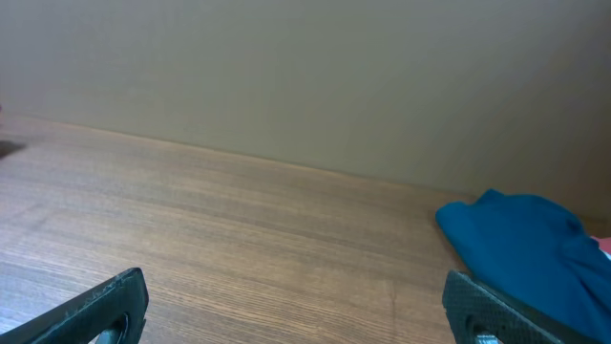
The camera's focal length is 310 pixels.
Determine whether the point at x=515, y=261 or the point at x=414, y=139 is closer to the camera.

The point at x=515, y=261.

What is the direct line distance between the point at x=579, y=268 and the blue garment at x=525, y=249 in inches?

Approximately 2.4 inches.

